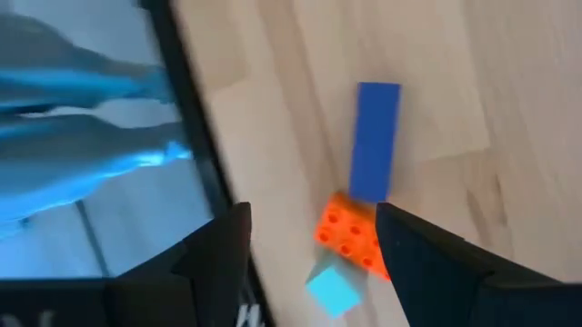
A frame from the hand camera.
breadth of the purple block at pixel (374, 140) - 2.4 cm
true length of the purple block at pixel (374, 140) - 7.2 cm
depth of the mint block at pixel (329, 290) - 18.9 cm
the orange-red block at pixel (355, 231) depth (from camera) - 18.2 cm
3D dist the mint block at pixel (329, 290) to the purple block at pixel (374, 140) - 10.0 cm
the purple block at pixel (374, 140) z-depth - 17.6 cm
